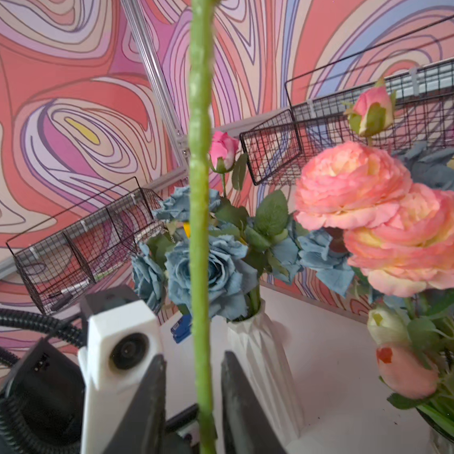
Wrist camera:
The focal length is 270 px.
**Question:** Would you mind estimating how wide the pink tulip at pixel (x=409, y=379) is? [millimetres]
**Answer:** 29

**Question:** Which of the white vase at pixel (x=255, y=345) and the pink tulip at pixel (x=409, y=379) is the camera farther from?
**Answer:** white vase

